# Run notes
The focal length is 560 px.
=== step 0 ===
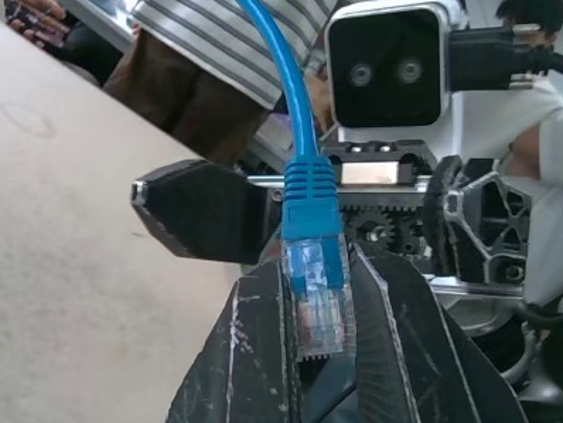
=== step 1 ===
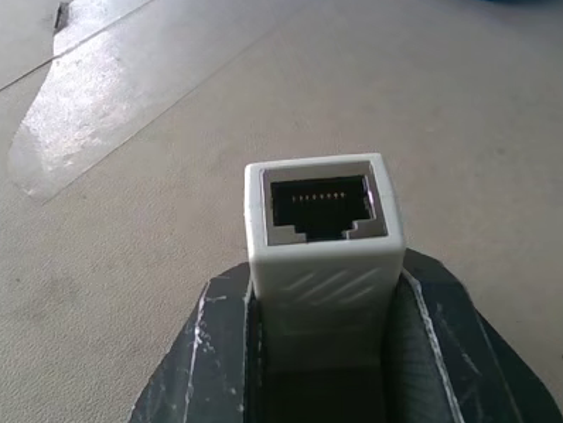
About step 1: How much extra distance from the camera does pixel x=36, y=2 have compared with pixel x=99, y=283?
about 7.2 cm
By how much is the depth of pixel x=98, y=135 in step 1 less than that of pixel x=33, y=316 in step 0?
14.6 cm
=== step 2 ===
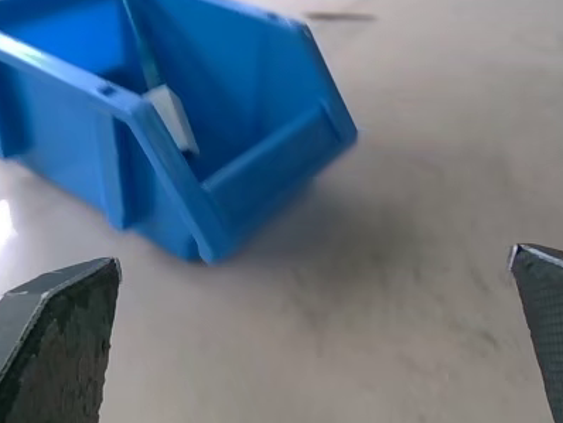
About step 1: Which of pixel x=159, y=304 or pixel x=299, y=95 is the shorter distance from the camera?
pixel x=159, y=304
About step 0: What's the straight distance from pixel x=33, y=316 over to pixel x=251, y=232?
about 17.5 cm
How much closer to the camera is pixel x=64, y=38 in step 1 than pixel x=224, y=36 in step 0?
94.1 cm
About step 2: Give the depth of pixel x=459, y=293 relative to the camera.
about 24.9 cm
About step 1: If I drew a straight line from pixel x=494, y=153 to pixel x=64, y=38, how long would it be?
about 12.3 cm
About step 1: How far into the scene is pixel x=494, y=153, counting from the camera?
about 12.8 cm
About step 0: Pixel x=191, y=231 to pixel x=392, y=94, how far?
about 8.4 cm
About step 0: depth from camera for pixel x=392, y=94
about 18.7 cm
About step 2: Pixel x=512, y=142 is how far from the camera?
about 35.6 cm
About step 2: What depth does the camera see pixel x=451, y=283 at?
about 25.4 cm
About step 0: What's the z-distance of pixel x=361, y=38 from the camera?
about 18.9 cm
